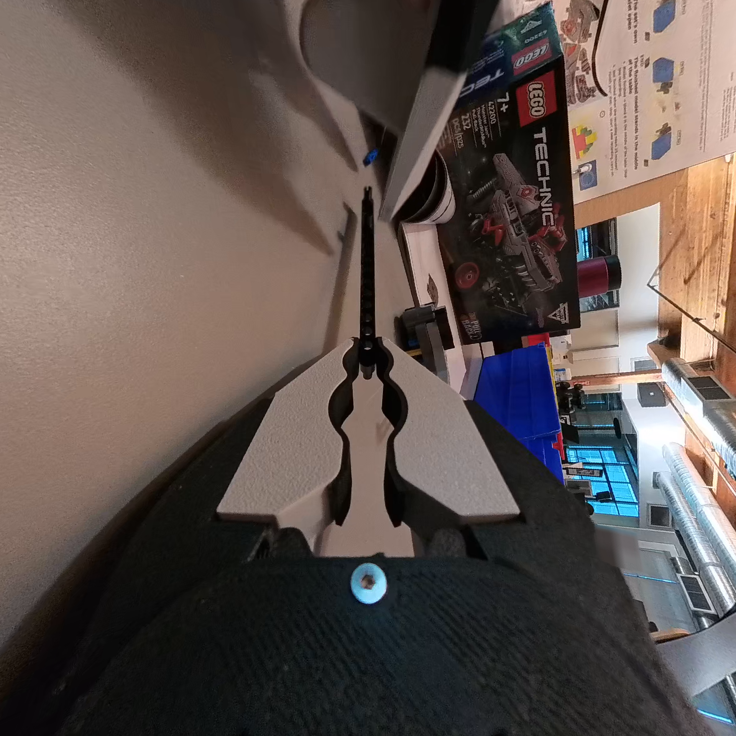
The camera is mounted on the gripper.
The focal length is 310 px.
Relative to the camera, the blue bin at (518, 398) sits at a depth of 41.4 cm.
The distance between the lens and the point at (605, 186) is 41.3 cm.
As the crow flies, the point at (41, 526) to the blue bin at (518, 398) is 44.2 cm.
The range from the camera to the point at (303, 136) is 16.0 cm.
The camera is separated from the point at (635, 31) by 35.9 cm.
